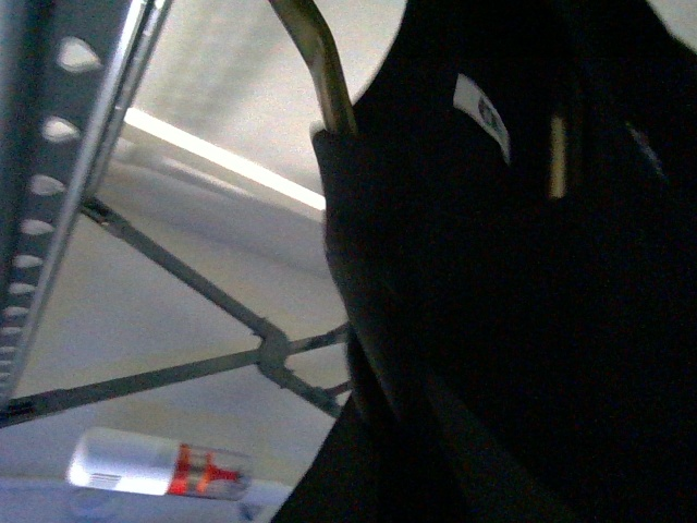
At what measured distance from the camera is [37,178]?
0.872 feet

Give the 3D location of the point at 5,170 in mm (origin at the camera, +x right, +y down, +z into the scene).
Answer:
(-197, -55, 247)

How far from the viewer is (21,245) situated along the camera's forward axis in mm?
320

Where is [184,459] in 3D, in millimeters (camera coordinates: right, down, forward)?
(-298, 348, 779)

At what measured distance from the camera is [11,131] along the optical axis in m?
0.226

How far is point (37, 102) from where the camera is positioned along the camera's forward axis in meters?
0.220

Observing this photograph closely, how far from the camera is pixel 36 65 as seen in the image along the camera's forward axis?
20.3 centimetres

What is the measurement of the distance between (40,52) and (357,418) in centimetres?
22.9

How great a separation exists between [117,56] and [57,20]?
0.100 ft

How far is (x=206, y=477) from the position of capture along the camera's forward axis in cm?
79.5

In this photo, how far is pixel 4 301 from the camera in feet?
1.254

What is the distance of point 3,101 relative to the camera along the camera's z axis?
0.209 metres

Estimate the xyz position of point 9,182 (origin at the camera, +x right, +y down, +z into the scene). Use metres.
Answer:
(-0.203, -0.050, 0.257)

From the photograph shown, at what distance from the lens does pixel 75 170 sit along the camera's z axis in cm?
27.5
